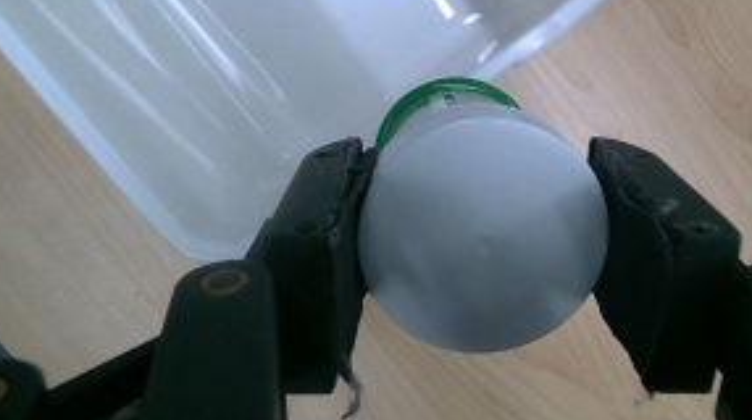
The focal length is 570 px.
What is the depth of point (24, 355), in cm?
31.2
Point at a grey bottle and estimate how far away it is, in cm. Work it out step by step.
Position in the image: (479, 240)
Edges: (372, 184), (597, 274)
Span in pixels = sqrt((597 - 372)^2 + (274 - 184)^2) = 242 px
Actual span ≈ 3.8 cm
Distance from the camera = focal length * actual span / span in pixels = 570 * 3.8 / 242 = 9.0 cm
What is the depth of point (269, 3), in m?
0.294
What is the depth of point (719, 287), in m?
0.073
